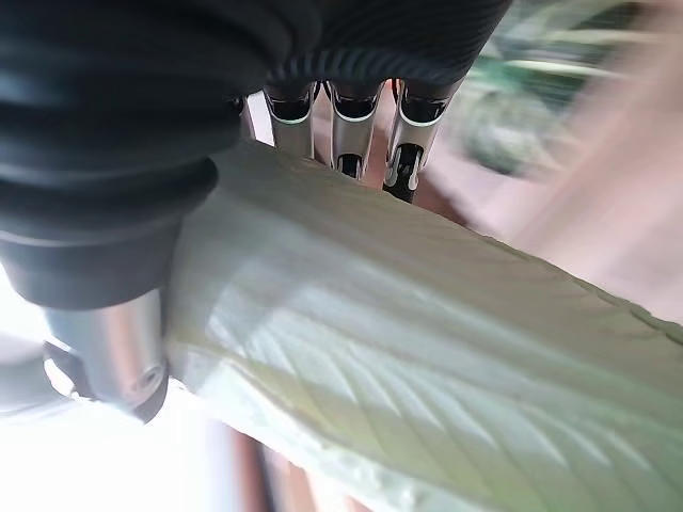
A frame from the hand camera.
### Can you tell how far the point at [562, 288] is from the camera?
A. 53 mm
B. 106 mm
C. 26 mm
B. 106 mm

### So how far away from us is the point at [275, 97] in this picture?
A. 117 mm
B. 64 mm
A. 117 mm

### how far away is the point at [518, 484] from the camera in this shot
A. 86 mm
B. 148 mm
A. 86 mm

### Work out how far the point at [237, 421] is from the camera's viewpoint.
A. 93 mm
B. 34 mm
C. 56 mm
A. 93 mm

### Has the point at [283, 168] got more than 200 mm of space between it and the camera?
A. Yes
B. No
B. No

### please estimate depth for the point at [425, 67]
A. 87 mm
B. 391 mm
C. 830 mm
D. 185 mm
A. 87 mm

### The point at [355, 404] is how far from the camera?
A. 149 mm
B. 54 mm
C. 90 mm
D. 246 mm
C. 90 mm

